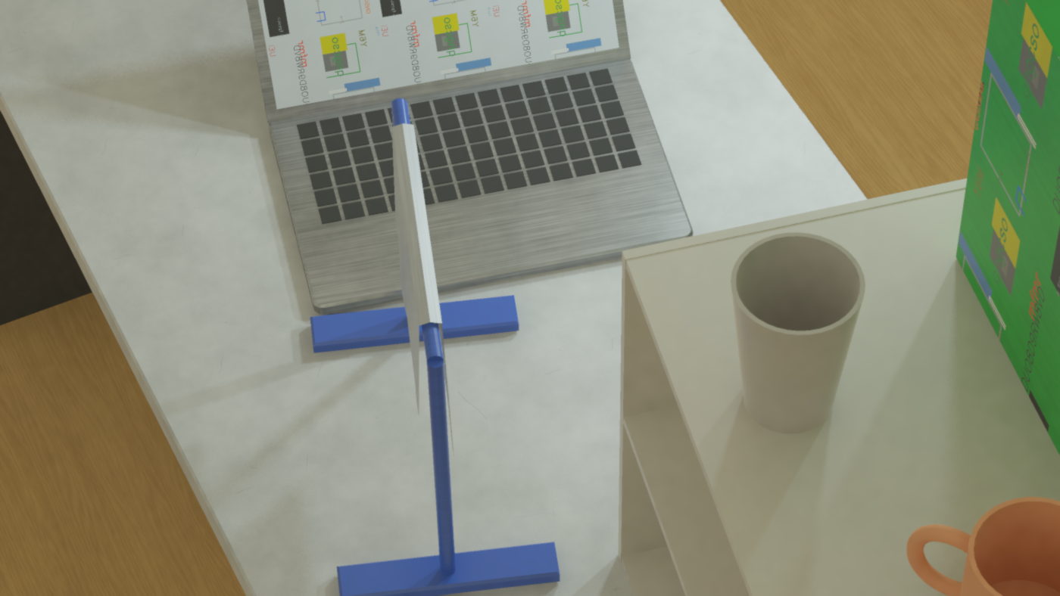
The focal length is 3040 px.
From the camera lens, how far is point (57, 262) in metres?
3.256

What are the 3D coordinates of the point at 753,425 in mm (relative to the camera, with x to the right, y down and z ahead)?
(138, 79, 1876)

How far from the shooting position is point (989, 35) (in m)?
1.801

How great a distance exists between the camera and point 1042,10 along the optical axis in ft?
5.659

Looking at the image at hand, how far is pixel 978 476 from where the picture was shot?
6.064 feet

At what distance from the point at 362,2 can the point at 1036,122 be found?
855 millimetres

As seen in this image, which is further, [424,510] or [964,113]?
[964,113]

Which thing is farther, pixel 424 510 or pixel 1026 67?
pixel 424 510

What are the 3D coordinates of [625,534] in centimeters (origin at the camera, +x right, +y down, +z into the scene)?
(6.9, 17.1, 219.9)

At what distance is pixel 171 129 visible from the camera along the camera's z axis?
251.0 cm

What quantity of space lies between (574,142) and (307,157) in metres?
0.217

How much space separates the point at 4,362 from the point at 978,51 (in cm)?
117.2

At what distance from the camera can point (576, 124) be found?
2490 mm

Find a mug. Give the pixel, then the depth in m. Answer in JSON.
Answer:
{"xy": [999, 551], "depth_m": 1.767}

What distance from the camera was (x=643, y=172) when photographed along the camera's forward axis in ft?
8.055

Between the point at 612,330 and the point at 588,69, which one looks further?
the point at 588,69

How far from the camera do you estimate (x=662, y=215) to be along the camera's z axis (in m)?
2.425

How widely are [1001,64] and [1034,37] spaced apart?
0.213ft
